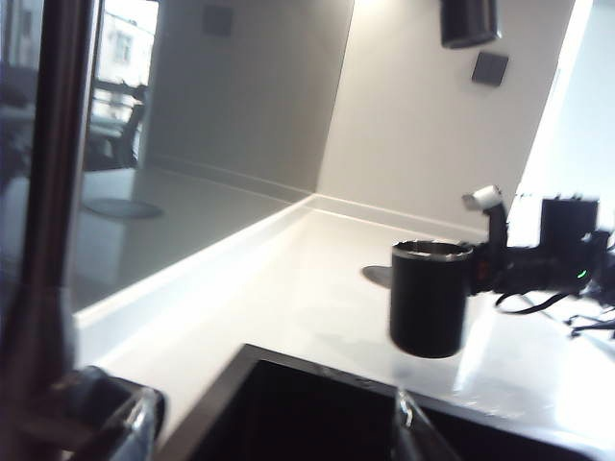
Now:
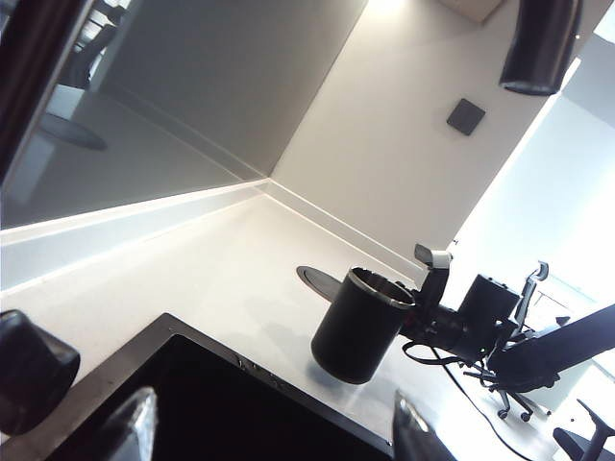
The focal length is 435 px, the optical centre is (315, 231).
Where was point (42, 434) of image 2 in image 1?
out of view
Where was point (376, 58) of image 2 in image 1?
[381, 45]
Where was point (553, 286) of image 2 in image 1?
out of view
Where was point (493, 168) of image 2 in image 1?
[536, 110]
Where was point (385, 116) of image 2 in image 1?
[408, 97]
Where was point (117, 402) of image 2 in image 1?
[220, 433]
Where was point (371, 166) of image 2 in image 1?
[409, 150]
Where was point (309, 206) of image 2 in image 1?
[361, 207]
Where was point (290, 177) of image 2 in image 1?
[335, 186]
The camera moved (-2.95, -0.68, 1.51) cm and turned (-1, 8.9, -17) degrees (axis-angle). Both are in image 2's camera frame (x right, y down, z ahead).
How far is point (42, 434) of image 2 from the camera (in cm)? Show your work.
Match in image 1: out of view, so can't triangulate
Depth ≈ 26.3 cm
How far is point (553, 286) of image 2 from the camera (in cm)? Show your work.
Match in image 1: out of view, so can't triangulate
Depth ≈ 355.7 cm
